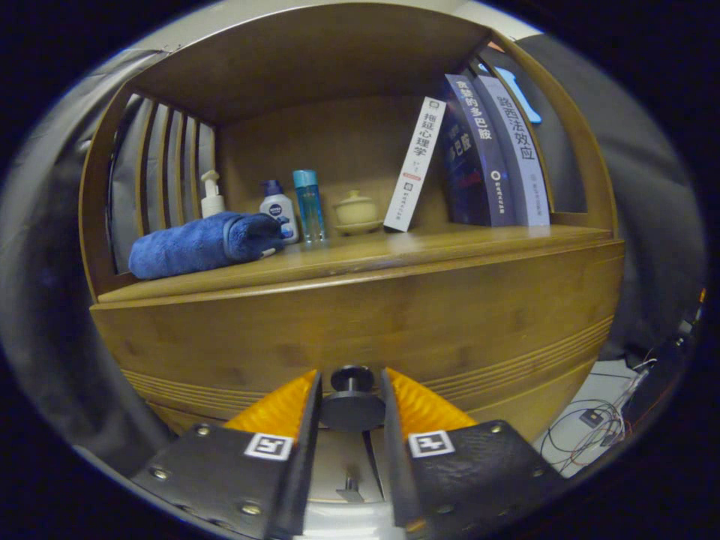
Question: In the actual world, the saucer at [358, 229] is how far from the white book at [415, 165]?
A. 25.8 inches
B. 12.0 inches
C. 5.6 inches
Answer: C. 5.6 inches

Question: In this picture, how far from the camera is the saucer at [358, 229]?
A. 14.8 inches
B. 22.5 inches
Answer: A. 14.8 inches

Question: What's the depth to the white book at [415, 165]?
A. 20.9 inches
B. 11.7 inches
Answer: B. 11.7 inches

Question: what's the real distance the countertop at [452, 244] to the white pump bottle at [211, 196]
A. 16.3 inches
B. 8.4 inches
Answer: A. 16.3 inches

